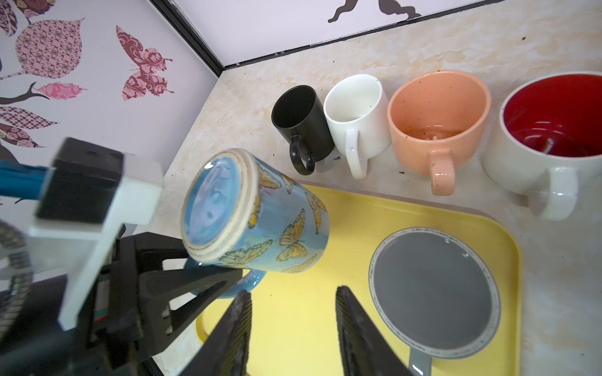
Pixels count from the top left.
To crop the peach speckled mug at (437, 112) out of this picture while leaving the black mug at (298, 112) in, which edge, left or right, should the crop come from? right
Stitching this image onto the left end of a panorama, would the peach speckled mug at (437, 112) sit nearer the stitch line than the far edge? yes
